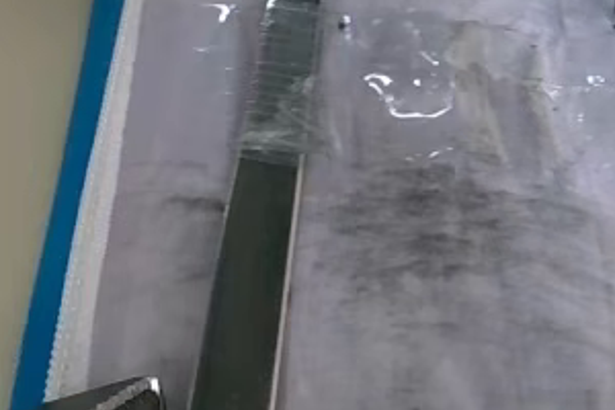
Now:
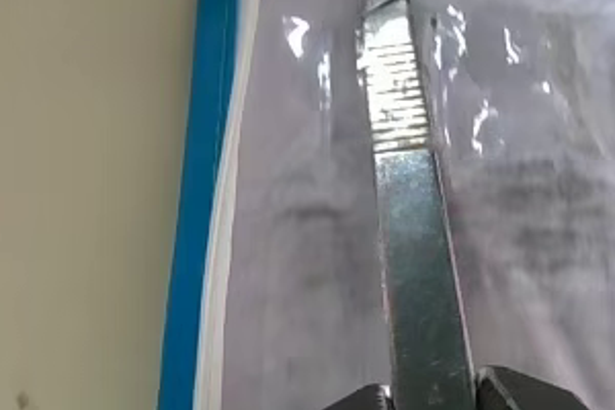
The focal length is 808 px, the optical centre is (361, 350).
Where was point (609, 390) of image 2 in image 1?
[502, 397]
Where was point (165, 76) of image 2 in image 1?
[58, 53]
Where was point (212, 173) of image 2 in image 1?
[98, 149]
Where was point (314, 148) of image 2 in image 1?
[210, 130]
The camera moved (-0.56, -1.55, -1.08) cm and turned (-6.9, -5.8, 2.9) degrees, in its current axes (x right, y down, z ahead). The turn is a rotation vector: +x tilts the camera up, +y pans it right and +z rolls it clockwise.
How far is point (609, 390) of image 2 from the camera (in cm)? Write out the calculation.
Match in image 1: (502, 397)
Lens distortion: small
Corrected for the turn = (502, 397) rotated by (6.9, 5.8, -2.9) degrees = (588, 290)
Disparity in y = 290 - 390 = -100 px
Pixels from centre = 290 - 350 = -60 px
Depth = (focal length · move down - pixels from centre · move ahead) / disparity = (808 · (-1.55) - (-60) · (-1.08)) / (-100) = (-1252.4 - 64.8) / (-100) = -1317.2 / (-100) = 13.2 cm
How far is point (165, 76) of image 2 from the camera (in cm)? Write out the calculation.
Match in image 1: (58, 53)
Lens distortion: small
Corrected for the turn = (58, 53) rotated by (6.9, 5.8, -2.9) degrees = (118, -36)
Disparity in y = -36 - 76 = -112 px
Pixels from centre = -36 - 350 = -386 px
Depth = (focal length · move down - pixels from centre · move ahead) / disparity = (808 · (-1.55) - (-386) · (-1.08)) / (-112) = (-1252.4 - 416.88) / (-112) = -1669.28 / (-112) = 14.9 cm
